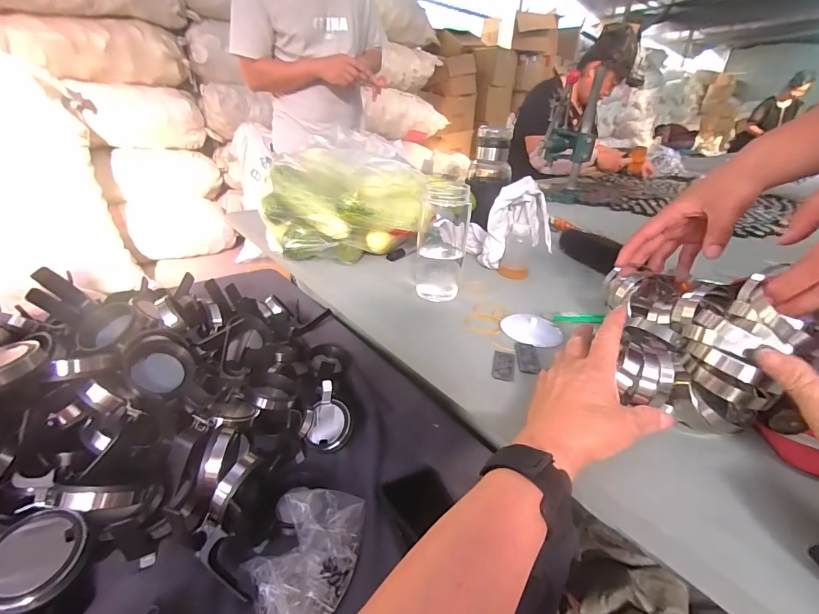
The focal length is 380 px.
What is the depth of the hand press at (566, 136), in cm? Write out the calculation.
Opposite edges: (598, 66), (553, 197)
True size ~ 42.4 cm
Size in the image = sqrt((598 - 553)**2 + (197 - 66)**2) = 139 px
Distance = focal length * true size / size in the image = 380 * 42.4 / 139 = 115.9 cm
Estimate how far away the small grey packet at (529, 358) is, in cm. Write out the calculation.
Opposite edges: (524, 343), (531, 374)
True size ~ 3.6 cm
Size in the image = sqrt((531 - 524)**2 + (374 - 343)**2) = 32 px
Distance = focal length * true size / size in the image = 380 * 3.6 / 32 = 42.8 cm
